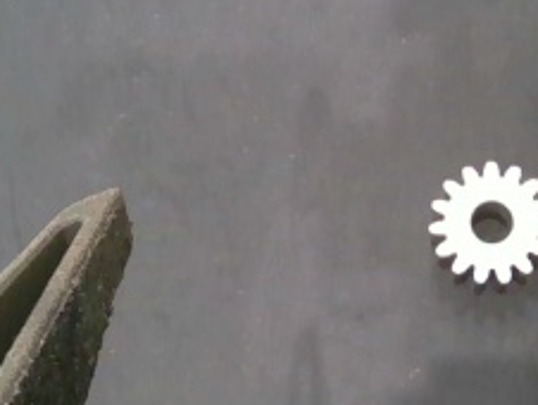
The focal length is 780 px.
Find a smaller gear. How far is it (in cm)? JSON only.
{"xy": [491, 225], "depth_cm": 28.2}
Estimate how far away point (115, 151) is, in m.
0.311
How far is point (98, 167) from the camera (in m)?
0.311
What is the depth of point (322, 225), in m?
0.298
